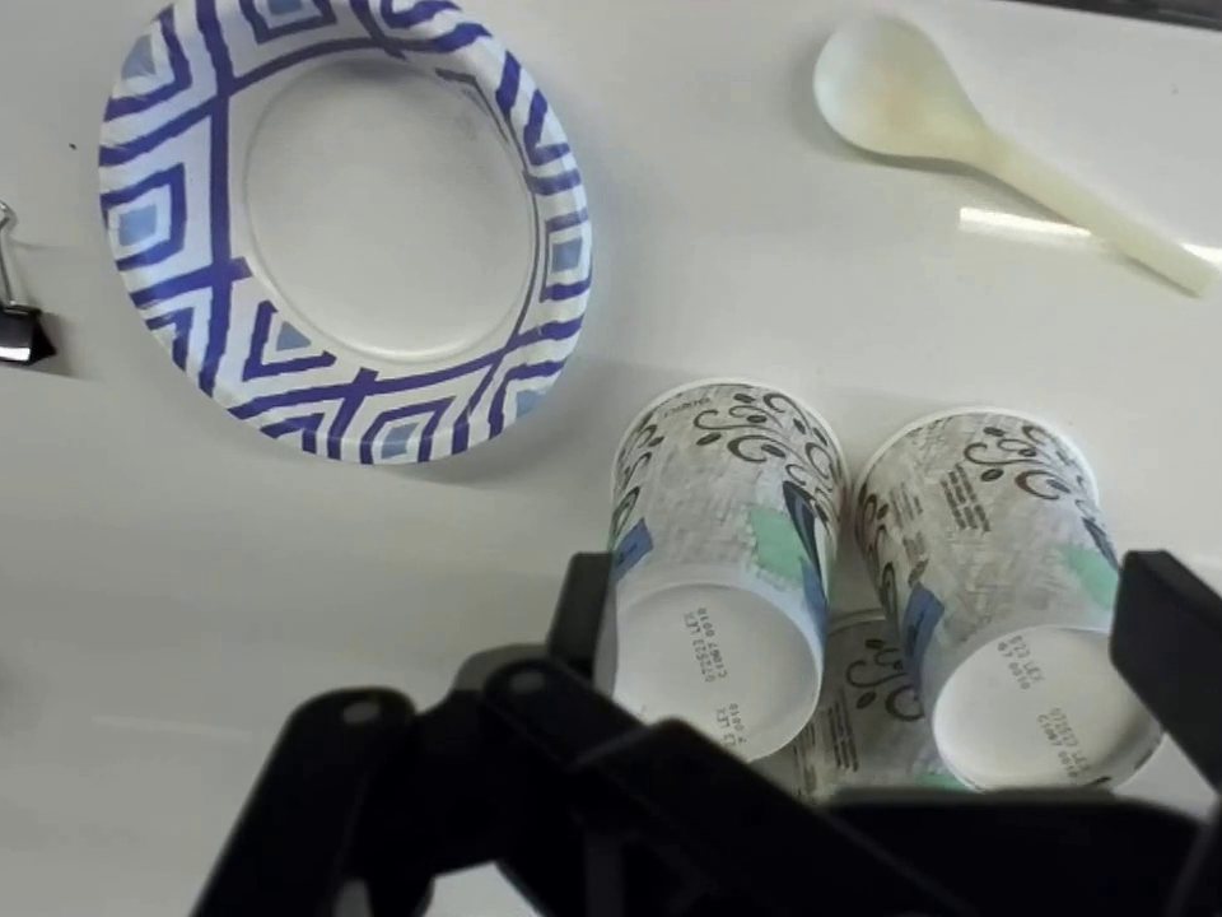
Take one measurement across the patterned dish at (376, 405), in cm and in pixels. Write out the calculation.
Real span ≈ 15.0 cm
Edges: (107, 231), (589, 231)
Apparent span = 589 - 107 = 482 px
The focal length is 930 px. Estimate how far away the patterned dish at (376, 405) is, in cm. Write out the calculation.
Distance = focal length × real span / apparent span = 930 × 15.0 / 482 = 28.9 cm
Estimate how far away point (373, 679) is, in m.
0.399
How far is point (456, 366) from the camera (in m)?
0.319
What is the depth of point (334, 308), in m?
0.322
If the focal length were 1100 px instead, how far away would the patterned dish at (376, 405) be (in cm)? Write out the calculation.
Distance = focal length × real span / apparent span = 1100 × 15.0 / 482 = 34.2 cm
